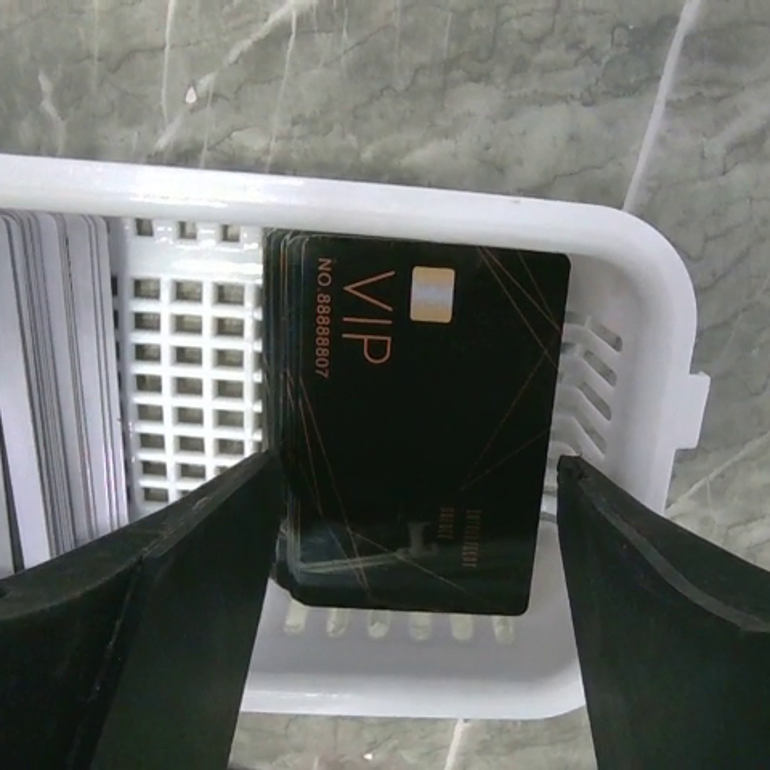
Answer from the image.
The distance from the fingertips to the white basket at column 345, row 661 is 1.7 inches.
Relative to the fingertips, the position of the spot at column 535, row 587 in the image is lower.
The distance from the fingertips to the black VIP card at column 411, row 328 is 1.2 inches.
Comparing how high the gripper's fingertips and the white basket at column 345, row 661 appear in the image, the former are higher.
